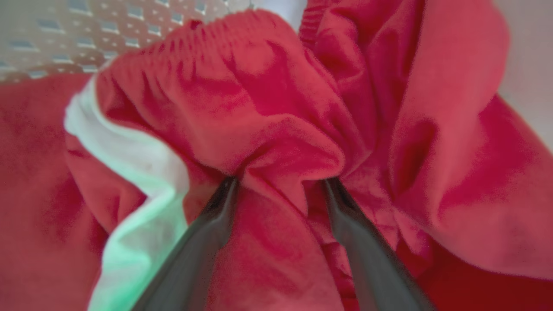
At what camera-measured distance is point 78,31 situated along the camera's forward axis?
0.095 meters

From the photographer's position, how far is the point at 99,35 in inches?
4.01

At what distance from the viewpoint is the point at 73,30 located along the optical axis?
9.3 cm

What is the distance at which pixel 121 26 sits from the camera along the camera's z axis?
0.342 ft

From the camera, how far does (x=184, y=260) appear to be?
0.063 m

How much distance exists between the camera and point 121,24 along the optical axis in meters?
0.103

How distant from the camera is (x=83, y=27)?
95 mm
